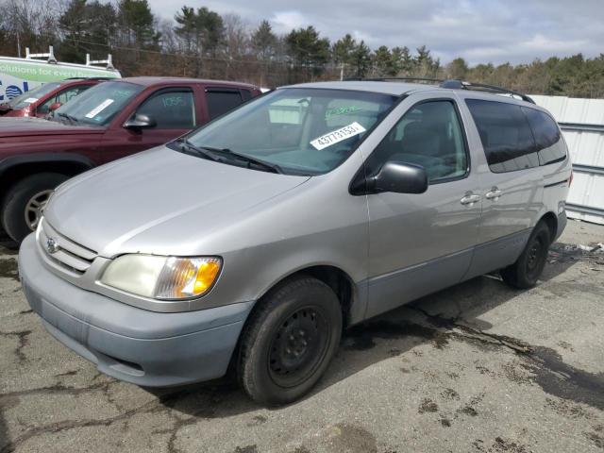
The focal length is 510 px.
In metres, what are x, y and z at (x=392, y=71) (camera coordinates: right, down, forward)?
(11.06, -19.06, 62.50)

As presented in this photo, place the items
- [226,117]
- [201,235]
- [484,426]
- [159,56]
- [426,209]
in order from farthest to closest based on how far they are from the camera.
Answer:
[159,56] → [226,117] → [426,209] → [484,426] → [201,235]

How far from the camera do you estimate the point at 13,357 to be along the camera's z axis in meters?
3.12

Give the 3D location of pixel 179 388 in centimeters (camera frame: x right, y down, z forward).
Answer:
(-70, 92, 290)

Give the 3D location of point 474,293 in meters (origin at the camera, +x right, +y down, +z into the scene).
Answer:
(1.61, 0.63, 4.77)

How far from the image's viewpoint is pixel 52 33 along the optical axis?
4009 centimetres

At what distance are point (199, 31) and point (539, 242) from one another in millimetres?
54130

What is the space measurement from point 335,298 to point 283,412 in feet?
2.22

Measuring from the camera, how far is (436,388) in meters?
3.10

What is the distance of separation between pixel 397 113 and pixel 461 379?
5.67 feet

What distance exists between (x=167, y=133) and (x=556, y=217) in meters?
4.17

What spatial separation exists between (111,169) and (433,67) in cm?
4522

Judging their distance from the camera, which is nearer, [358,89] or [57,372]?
[57,372]

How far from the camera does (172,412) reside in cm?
270

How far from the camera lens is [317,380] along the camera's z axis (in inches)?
116

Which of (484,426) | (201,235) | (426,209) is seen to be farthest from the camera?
(426,209)

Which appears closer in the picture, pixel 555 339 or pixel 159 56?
pixel 555 339

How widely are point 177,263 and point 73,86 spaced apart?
305 inches

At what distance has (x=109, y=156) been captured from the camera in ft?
17.0

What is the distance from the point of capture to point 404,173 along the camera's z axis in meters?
2.82

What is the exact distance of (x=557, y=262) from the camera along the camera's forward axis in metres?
6.09

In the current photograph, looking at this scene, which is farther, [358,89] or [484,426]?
[358,89]

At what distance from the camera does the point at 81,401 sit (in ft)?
8.96
